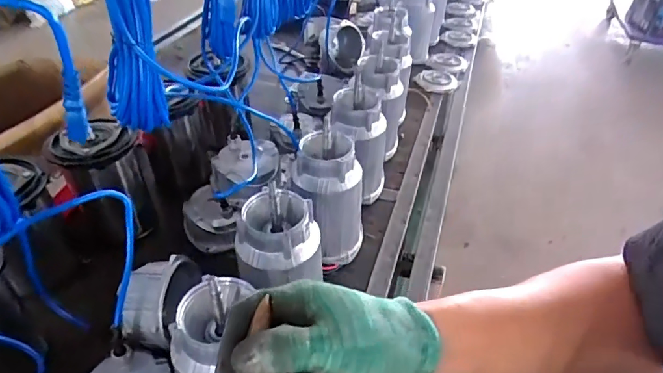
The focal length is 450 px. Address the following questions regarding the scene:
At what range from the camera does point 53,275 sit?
781 mm

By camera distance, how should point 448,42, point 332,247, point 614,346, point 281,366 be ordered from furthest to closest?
point 448,42 > point 332,247 > point 614,346 > point 281,366

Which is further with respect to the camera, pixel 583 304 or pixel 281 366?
pixel 583 304

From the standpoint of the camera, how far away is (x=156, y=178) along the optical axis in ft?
3.327

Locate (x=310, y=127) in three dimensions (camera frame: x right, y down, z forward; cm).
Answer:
(-5.0, -13.9, 106.0)

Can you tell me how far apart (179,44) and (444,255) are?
4.488 ft

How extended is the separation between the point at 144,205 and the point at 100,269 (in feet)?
0.448

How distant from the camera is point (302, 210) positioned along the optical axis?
0.616 metres

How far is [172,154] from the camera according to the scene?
995mm

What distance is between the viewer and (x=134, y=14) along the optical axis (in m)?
0.513

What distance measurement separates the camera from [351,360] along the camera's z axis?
27.3 centimetres

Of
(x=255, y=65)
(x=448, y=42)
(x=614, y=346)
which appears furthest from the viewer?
(x=448, y=42)

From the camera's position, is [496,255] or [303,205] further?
[496,255]

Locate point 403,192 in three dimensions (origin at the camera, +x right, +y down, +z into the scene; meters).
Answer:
(0.159, 0.012, 0.985)

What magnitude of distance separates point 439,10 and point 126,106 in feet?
3.804

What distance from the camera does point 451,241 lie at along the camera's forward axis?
6.625 feet

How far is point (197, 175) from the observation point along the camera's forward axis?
1059 mm

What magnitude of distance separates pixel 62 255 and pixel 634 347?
82.1 cm

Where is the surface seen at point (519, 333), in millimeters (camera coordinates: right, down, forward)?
(142, 111, 339)

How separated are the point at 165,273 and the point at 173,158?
1.411 feet

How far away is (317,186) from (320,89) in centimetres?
42.6

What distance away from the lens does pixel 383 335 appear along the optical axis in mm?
286

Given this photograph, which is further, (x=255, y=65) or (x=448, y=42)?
(x=448, y=42)
